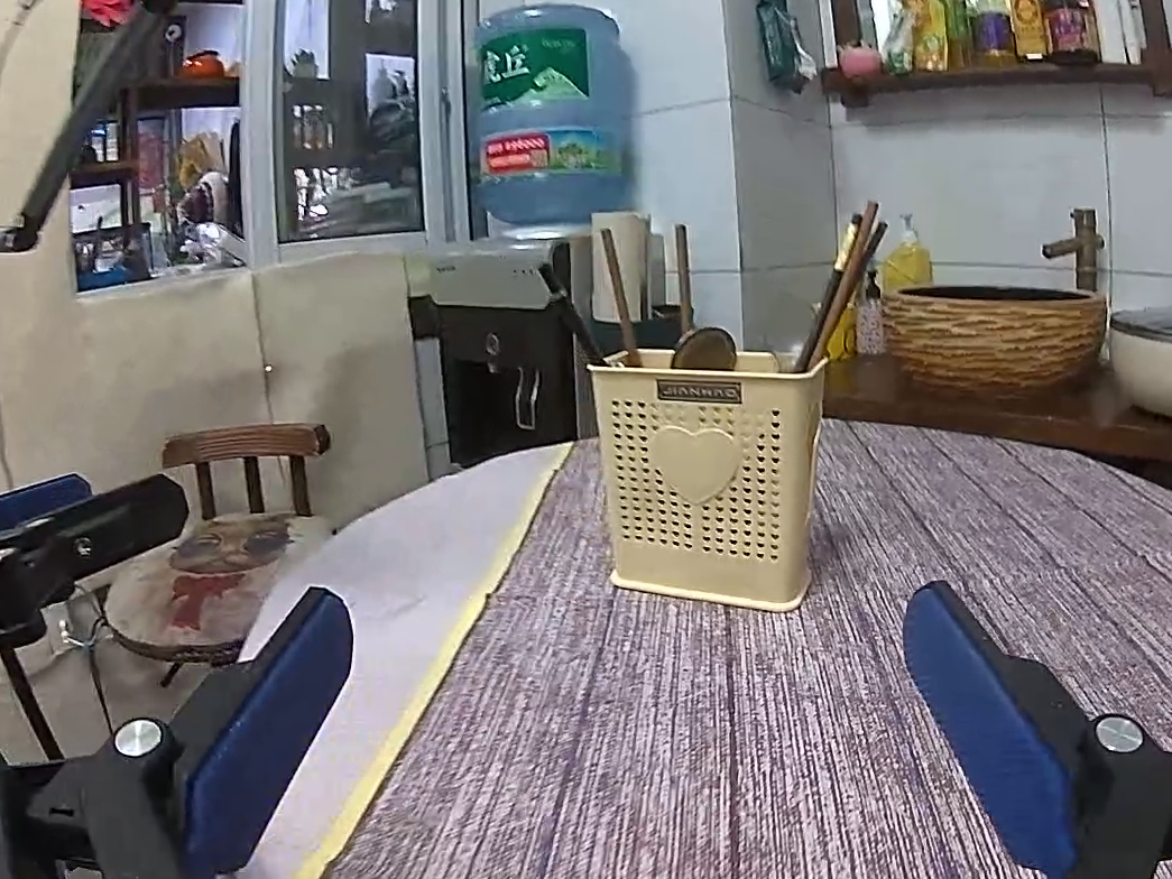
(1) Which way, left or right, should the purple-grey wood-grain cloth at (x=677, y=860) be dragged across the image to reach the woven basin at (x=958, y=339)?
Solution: Right.
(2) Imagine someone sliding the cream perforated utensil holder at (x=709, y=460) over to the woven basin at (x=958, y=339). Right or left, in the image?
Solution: Right.
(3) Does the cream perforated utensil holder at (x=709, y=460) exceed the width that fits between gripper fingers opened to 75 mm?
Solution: Yes.
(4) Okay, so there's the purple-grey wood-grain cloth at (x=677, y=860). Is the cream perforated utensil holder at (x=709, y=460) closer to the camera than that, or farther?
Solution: Farther.
